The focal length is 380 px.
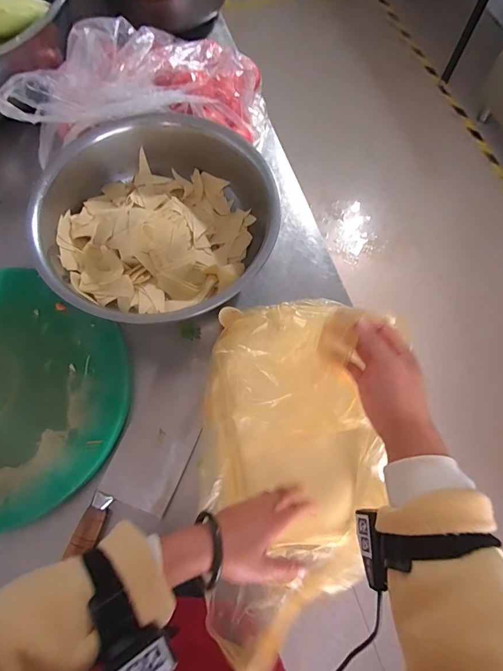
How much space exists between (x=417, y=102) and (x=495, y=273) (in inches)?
39.09

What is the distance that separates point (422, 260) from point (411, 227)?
0.580 feet

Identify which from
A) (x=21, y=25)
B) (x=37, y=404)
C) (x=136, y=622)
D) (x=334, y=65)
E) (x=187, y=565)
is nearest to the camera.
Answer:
(x=136, y=622)

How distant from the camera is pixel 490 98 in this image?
1.817 m

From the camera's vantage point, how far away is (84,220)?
667 mm

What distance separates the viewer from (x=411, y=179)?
71.47 inches

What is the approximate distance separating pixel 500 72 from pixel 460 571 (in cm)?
222.0

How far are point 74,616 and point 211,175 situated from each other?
0.666m

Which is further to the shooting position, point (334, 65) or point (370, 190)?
point (334, 65)

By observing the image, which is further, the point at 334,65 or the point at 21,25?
the point at 334,65

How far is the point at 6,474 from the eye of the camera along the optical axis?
0.556 metres

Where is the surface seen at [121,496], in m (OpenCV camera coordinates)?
(-0.190, 0.234, 0.559)

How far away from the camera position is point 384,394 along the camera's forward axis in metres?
0.381

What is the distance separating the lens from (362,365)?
457mm

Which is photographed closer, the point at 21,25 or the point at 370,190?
the point at 21,25

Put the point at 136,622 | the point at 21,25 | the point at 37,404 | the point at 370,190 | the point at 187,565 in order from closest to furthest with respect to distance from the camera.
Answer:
1. the point at 136,622
2. the point at 187,565
3. the point at 37,404
4. the point at 21,25
5. the point at 370,190

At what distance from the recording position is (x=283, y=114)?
1869 millimetres

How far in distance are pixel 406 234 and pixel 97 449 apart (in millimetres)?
1571

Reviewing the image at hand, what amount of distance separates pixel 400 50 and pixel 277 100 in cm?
76.8

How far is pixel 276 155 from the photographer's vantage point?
2.621 ft

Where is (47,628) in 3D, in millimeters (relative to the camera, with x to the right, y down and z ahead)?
(-154, 221, 290)

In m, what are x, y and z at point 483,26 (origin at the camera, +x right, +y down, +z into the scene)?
(1.050, -1.398, 1.735)

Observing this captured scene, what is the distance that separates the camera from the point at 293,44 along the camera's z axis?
6.660ft
